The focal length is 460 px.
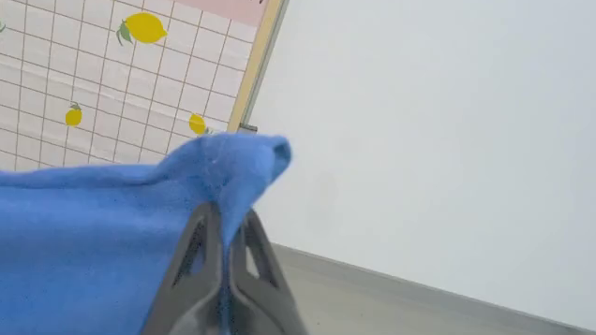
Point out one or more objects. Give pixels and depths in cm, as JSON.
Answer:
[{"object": "white wheeled panel", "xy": [499, 118], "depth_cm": 109.4}]

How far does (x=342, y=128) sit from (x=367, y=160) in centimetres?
10.3

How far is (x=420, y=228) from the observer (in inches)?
47.94

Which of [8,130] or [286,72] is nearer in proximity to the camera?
[8,130]

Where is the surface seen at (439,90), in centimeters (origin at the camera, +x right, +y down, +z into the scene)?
(29.3, -16.4, 105.3)

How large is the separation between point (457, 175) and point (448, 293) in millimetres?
377

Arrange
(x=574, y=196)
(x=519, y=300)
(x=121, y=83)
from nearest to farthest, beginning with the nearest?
1. (x=121, y=83)
2. (x=574, y=196)
3. (x=519, y=300)

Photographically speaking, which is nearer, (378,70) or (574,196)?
(378,70)

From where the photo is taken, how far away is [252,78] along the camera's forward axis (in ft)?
2.730

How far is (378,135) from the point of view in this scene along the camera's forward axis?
109.1 cm

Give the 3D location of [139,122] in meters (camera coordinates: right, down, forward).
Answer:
(-0.301, -0.088, 0.849)

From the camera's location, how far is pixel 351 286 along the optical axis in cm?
131.5

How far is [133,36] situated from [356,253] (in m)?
0.782

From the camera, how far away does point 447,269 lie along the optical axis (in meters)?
1.284

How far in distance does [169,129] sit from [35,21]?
12.06 inches

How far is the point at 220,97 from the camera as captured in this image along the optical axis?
0.843 m

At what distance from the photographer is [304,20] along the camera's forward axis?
0.958 metres

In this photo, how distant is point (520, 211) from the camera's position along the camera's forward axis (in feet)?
3.982
